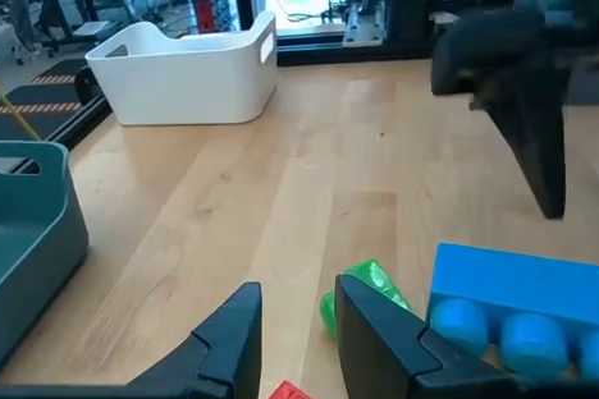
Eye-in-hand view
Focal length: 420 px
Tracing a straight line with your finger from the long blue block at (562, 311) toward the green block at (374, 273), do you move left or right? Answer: left
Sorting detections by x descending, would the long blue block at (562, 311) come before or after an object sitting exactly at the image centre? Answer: before
